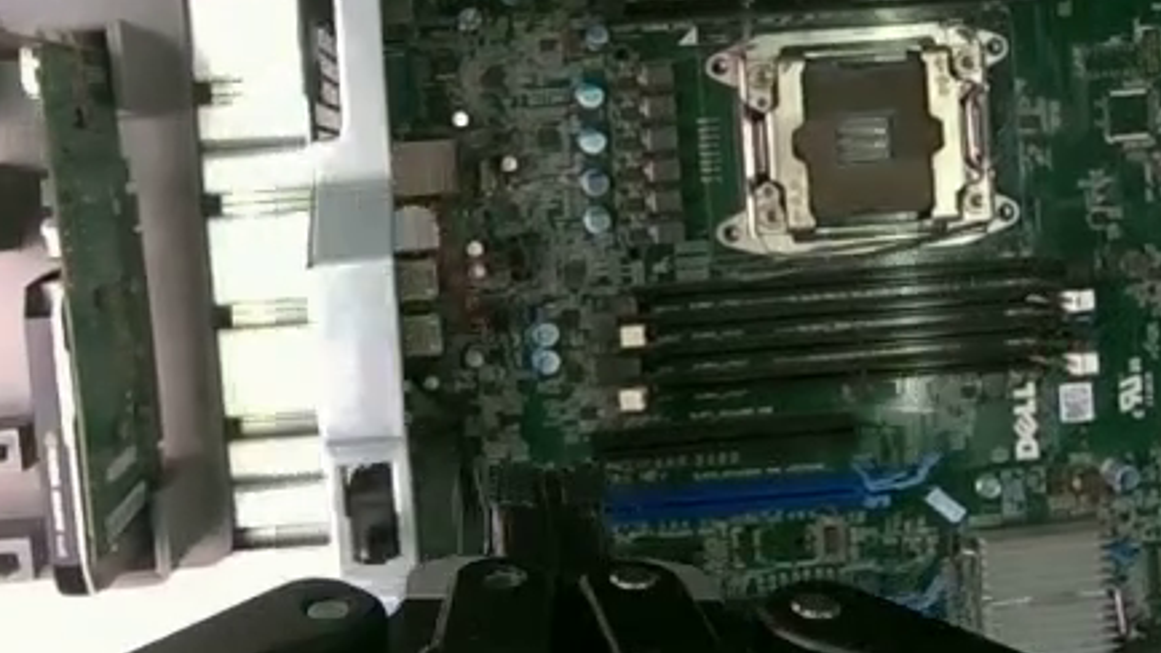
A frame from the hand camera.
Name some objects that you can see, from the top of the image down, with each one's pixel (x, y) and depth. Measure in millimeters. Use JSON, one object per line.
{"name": "green circuit board card", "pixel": [92, 330], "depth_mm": 302}
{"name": "blue plastic part", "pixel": [860, 488], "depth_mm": 351}

